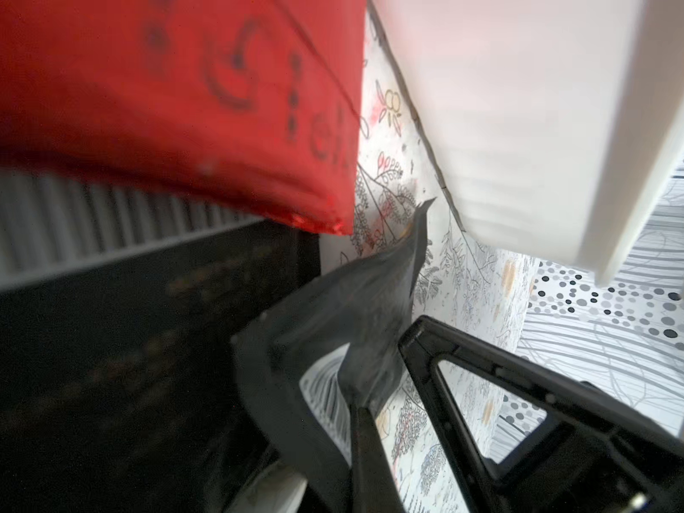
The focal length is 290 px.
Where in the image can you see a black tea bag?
[342, 311]

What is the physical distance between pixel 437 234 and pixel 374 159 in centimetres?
5.8

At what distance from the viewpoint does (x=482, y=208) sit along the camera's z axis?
12.0 cm

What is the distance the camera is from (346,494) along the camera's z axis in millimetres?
63

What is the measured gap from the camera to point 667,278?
535 millimetres

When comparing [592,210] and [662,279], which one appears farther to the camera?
[662,279]

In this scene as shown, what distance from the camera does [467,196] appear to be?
0.12 metres

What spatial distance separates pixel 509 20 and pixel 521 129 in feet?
0.09

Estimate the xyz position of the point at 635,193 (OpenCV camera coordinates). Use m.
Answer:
(0.073, -0.015, 0.071)

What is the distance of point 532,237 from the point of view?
0.12 m

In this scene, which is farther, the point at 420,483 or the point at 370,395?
the point at 420,483

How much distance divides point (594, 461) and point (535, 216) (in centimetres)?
7.4

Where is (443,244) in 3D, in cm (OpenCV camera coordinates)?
(4.8, -0.5, 13.5)

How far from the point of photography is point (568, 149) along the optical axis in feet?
0.24

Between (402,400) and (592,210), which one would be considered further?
(402,400)

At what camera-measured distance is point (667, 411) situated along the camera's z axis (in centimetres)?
46.8

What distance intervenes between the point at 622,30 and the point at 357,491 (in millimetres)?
93

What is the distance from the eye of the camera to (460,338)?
110 millimetres
